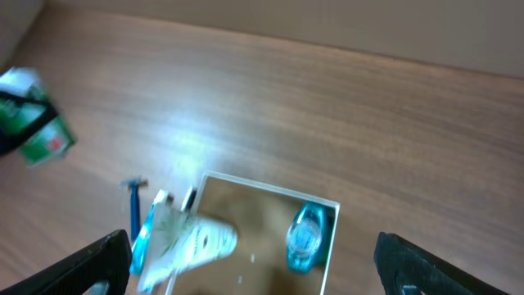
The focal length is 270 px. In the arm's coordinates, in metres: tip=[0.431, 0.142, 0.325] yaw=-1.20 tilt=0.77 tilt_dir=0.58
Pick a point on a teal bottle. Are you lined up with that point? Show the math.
Teal bottle: at (306, 242)
Where the gripper would land if lowered straight down: (293, 238)
Gap right in the image ≈ 0.012 m
Gap up in the image ≈ -0.003 m
Image right, in the arm's axes = (cos(yaw), sin(yaw)) = (cos(-1.20), sin(-1.20)) = (0.362, -0.932)
Image up, in the arm's axes = (-sin(yaw), cos(yaw)) = (0.932, 0.362)
Move = gap right × image right + gap up × image up = 0.012 × (0.362, -0.932) + (-0.003) × (0.932, 0.362) = (0.002, -0.012) m
Goal = tip + move = (0.431, 0.142) + (0.002, -0.012) = (0.433, 0.130) m
Distance to move = √(0.002² + (-0.012)²) = 0.012 m
Lined up (within 0.02 m)? 0.012 < 0.02, so yes
